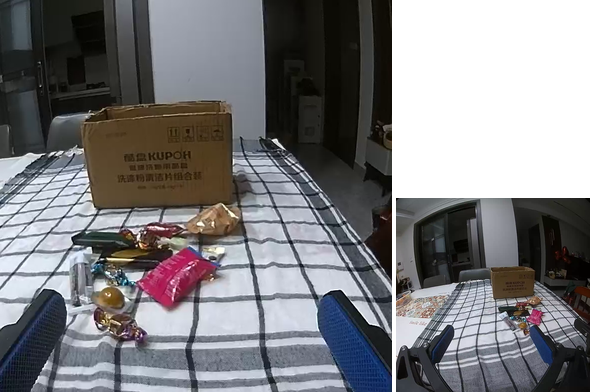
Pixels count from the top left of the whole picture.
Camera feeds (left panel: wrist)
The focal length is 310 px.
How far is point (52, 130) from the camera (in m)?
0.97
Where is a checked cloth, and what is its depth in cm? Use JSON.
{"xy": [238, 381], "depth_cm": 20.9}
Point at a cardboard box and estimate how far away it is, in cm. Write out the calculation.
Pixel: (160, 160)
Endpoints: (85, 160), (232, 152)
Span in pixels = √((232 − 85)² + (160 − 152)²) = 147 px
Physical span ≈ 22.9 cm
Depth = focal length × physical span ÷ span in pixels = 310 × 22.9 ÷ 147 = 48.3 cm
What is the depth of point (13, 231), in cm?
45.1
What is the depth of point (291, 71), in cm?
353.8
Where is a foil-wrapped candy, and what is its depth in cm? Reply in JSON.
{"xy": [120, 326], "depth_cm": 25.0}
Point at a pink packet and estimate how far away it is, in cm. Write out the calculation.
Pixel: (178, 276)
Endpoints: (163, 260), (191, 291)
Span in pixels = √((191 − 163)² + (291 − 260)²) = 42 px
Physical span ≈ 4.4 cm
Depth = focal length × physical span ÷ span in pixels = 310 × 4.4 ÷ 42 = 32.5 cm
